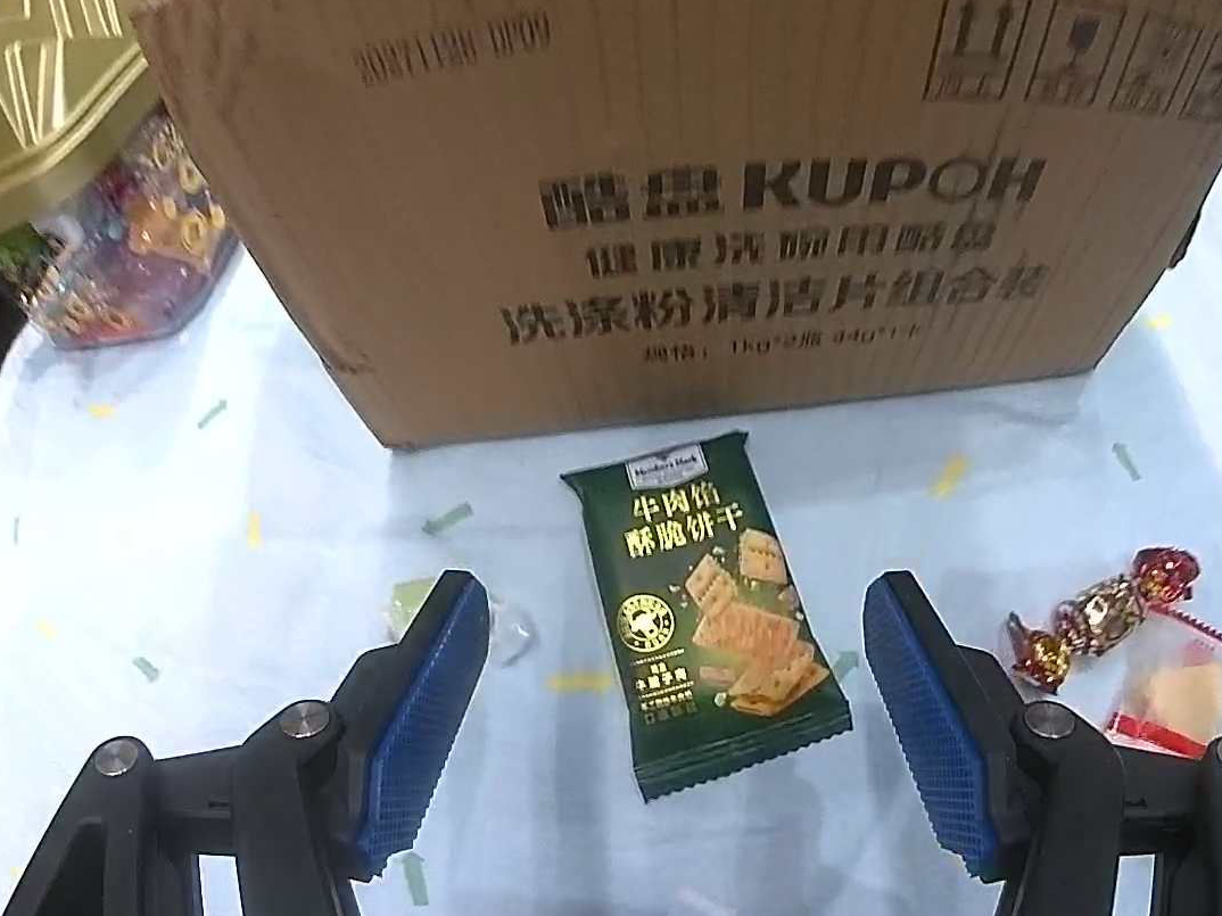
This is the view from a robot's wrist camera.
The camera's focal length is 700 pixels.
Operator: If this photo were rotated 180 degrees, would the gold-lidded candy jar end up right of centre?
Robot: Yes.
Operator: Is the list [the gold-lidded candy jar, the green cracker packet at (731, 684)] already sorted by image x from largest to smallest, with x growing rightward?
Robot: No.
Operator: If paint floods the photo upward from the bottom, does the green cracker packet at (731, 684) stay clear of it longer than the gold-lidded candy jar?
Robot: No.
